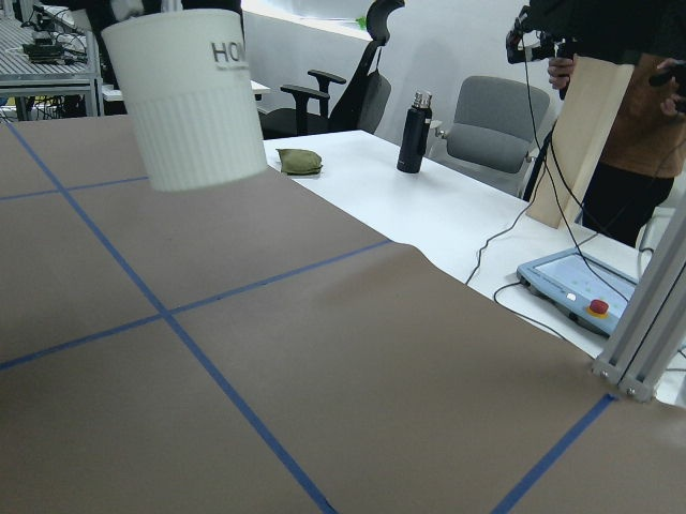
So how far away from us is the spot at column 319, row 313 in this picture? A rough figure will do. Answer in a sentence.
The camera's distance to the spot at column 319, row 313 comes out to 640 millimetres.

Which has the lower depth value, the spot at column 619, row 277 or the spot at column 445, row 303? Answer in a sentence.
The nearer to the camera, of the spot at column 619, row 277 and the spot at column 445, row 303, is the spot at column 445, row 303.

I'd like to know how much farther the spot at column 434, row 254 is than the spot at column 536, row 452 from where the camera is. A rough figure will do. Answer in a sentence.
Measured from the camera, the spot at column 434, row 254 sits behind the spot at column 536, row 452 by 552 millimetres.

